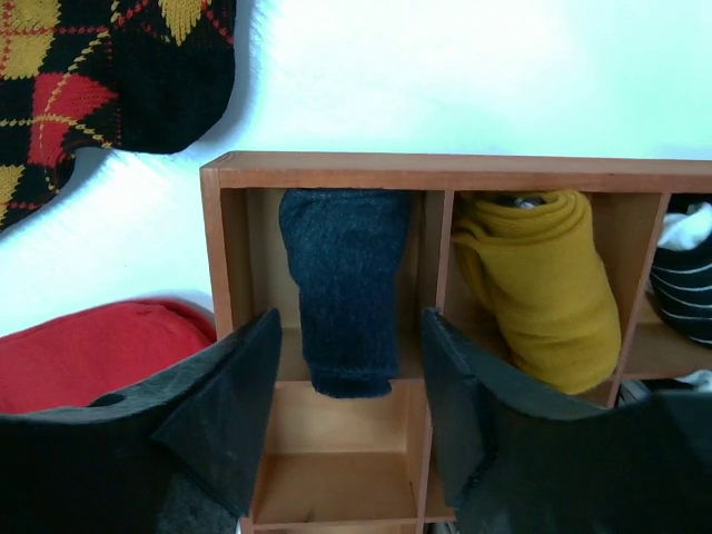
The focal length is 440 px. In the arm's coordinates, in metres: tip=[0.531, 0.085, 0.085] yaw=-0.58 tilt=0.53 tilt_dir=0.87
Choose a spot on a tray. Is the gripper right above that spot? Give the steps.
Tray: pixel (445, 171)
Where the gripper would land: (348, 302)
Offset right in the picture ~ 0.035 m
Offset up in the picture ~ 0.047 m
Picture right, in the arm's axes = (cos(yaw), sin(yaw)) = (cos(-0.58), sin(-0.58)) = (0.836, -0.548)
Picture up, in the arm's axes = (-sin(yaw), cos(yaw)) = (0.548, 0.836)
Move = offset right * picture right + offset up * picture up = 0.035 * (0.836, -0.548) + 0.047 * (0.548, 0.836) = (0.055, 0.020) m
New position = tip + move = (0.531, 0.085) + (0.055, 0.020) = (0.586, 0.105) m
Length of the move = sqrt(0.055**2 + 0.020**2) = 0.059 m
Lined up (within 0.02 m)? 0.059 >= 0.02, so no
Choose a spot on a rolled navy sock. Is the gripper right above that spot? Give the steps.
Rolled navy sock: pixel (345, 278)
Where the gripper would land: (348, 302)
Offset right in the picture ~ -0.001 m
Offset up in the picture ~ 0.009 m
Picture right, in the arm's axes = (cos(yaw), sin(yaw)) = (cos(-0.58), sin(-0.58)) = (0.836, -0.548)
Picture up, in the arm's axes = (-sin(yaw), cos(yaw)) = (0.548, 0.836)
Move = offset right * picture right + offset up * picture up = -0.001 * (0.836, -0.548) + 0.009 * (0.548, 0.836) = (0.004, 0.008) m
New position = tip + move = (0.531, 0.085) + (0.004, 0.008) = (0.535, 0.093) m
Length of the move = sqrt(0.004**2 + 0.008**2) = 0.009 m
Lined up (within 0.02 m)? 0.009 < 0.02, so yes
